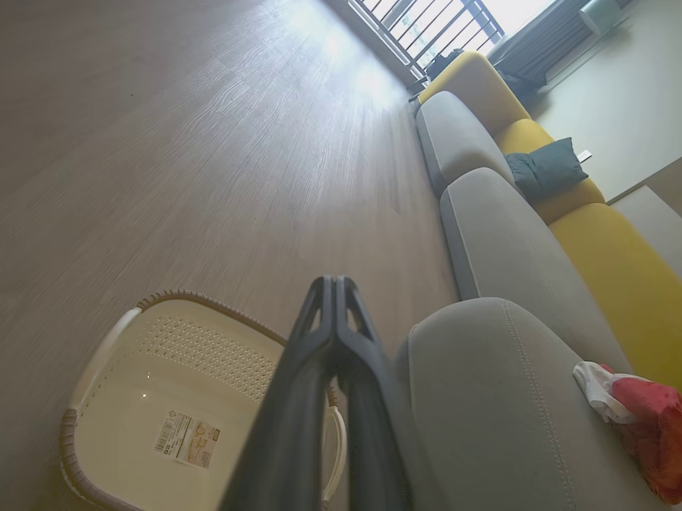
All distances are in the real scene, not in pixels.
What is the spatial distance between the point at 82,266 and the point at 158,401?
9.21 inches

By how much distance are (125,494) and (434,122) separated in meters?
2.44

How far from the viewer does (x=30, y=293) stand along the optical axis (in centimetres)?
45.5

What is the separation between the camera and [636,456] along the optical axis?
55.5 centimetres

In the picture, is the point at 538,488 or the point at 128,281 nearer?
the point at 538,488

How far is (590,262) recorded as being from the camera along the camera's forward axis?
5.195 feet

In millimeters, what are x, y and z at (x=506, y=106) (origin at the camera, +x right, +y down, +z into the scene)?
(1257, -1138, 2592)

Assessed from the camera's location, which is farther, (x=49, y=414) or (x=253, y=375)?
(x=253, y=375)

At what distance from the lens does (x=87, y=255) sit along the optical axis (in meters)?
0.53

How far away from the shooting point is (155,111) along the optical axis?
2.602 feet

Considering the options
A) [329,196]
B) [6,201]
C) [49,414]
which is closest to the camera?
[49,414]

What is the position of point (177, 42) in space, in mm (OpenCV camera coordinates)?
(-496, -648, 1025)

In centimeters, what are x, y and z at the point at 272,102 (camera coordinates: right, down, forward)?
(-24.5, -54.4, 122.3)

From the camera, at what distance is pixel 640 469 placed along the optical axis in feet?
1.80

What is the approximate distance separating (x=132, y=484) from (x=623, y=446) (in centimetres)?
73.7

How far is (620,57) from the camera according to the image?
8.424 feet

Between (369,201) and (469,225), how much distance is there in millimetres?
503

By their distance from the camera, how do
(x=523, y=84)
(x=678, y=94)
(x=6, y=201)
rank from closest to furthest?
(x=6, y=201) < (x=678, y=94) < (x=523, y=84)

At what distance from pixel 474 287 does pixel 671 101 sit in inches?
79.97

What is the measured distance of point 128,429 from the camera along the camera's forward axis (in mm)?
432

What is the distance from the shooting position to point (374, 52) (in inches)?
123.02

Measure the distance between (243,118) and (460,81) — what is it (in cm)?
219.6

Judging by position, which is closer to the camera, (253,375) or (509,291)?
(253,375)
